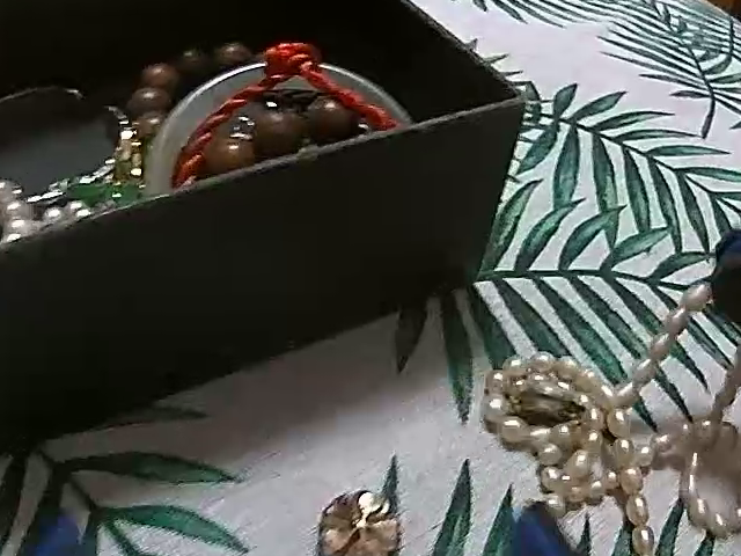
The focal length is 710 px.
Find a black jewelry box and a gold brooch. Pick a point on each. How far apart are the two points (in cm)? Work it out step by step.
Black jewelry box: pixel (183, 191), depth ≈ 11.4 cm
Gold brooch: pixel (359, 532), depth ≈ 13.4 cm
Offset across the image ≈ 6.9 cm
Depth offset = 13.4 - 11.4 = 2.0 cm
Straight-line distance = √(offset across the image² + depth offset²) = √(6.9² + 2.0²) = 7.2 cm
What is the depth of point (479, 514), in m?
0.141
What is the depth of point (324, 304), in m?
0.155
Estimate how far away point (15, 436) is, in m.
0.141
